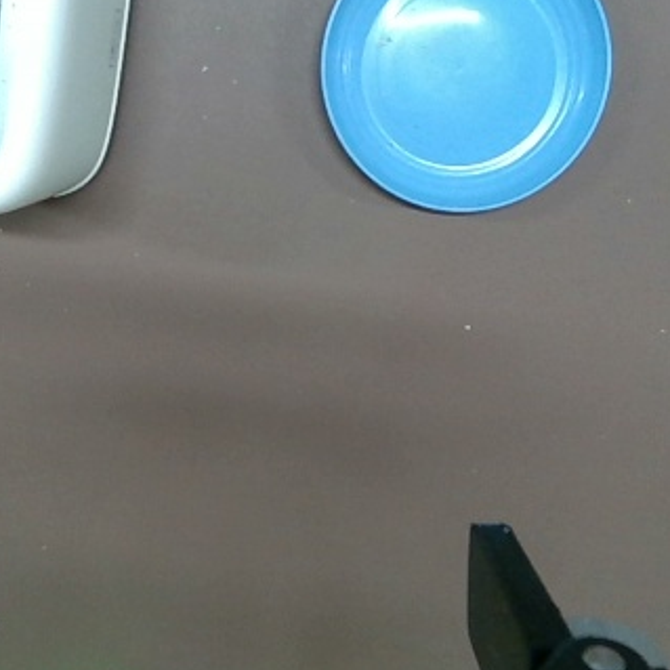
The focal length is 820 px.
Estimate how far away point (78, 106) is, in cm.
47.4
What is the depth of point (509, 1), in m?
0.558
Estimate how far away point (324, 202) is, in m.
0.592
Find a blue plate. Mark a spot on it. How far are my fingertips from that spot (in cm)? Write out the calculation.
Where the fingertips would meet: pixel (233, 541), depth ≈ 16.4 cm
Blue plate: pixel (467, 40), depth ≈ 56.4 cm
Forward = object depth − fingertip depth = 56.4 − 16.4 = 40.0 cm
Right of the fingertips ≈ 13.7 cm
Down from the fingertips ≈ -19.6 cm
Straight-line distance = √(forward² + right² + down²) = √(40.0² + 13.7² + (-19.6)²) = 46.6 cm
